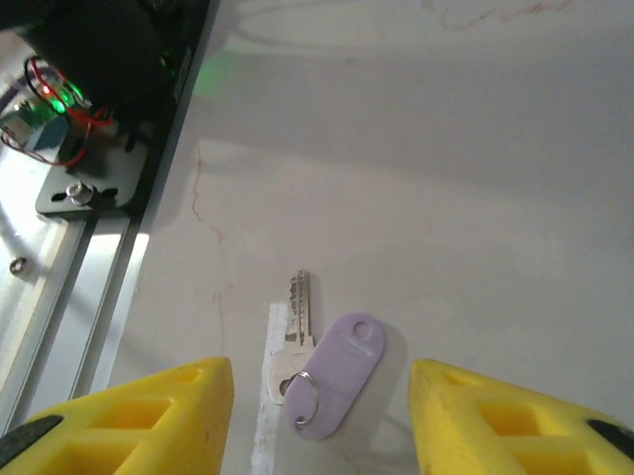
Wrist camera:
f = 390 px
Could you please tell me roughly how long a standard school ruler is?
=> About 30 centimetres
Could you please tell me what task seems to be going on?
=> Probably picking up a tagged key
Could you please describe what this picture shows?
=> A silver key with a lilac tag lies on a pale surface between two yellow gripper fingers, with a metal rail and some lit electronics at the upper left.
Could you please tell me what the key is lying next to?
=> The lilac tag it's attached to
How much space is there between your fingertips and the lilac tag located at (332, 371)?
=> 5.1 centimetres.
